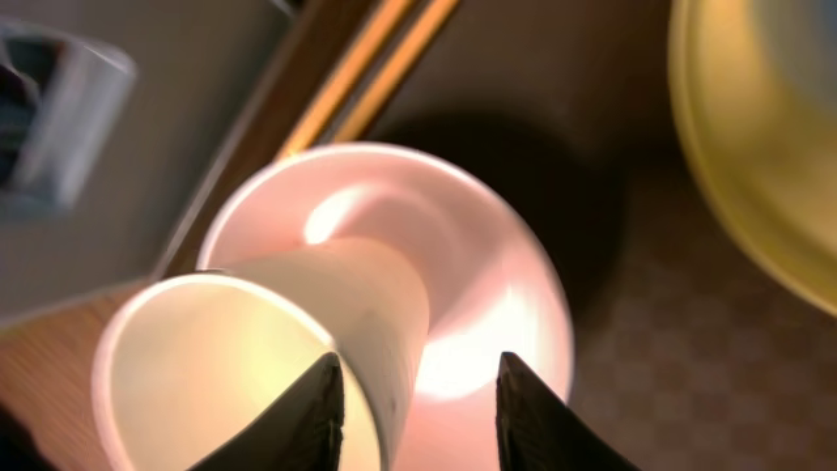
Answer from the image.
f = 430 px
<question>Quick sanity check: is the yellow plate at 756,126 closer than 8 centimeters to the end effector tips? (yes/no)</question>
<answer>no</answer>
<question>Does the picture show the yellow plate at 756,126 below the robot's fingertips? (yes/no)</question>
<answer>no</answer>
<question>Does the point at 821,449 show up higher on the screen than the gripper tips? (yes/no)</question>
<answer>no</answer>
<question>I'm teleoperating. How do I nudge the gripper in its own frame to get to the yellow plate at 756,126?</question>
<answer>right: 10.8 centimeters / up: 4.7 centimeters / forward: 6.4 centimeters</answer>
